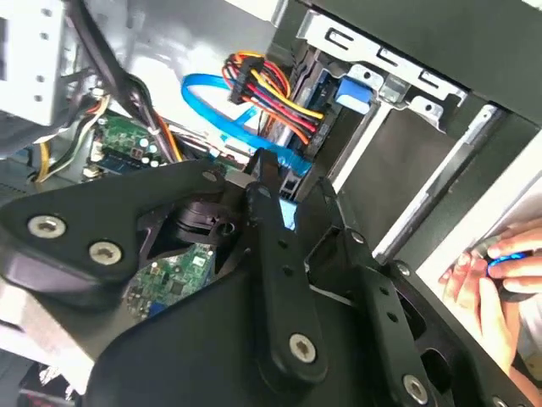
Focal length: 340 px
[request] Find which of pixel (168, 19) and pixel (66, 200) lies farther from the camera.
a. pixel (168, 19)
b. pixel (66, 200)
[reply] a
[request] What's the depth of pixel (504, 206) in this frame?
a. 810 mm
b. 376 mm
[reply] b
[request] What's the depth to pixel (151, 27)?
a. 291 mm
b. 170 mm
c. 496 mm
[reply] a
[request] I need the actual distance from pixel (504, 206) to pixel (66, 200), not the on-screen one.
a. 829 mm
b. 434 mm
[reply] b
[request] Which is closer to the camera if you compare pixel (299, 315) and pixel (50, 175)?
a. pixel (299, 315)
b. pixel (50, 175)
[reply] a
